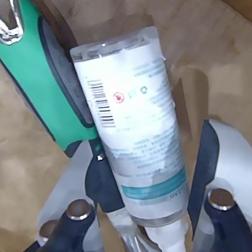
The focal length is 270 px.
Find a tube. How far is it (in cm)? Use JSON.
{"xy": [130, 98], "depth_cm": 11.5}
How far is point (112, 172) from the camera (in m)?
0.14
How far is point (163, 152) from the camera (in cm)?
12.9
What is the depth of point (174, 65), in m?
0.14
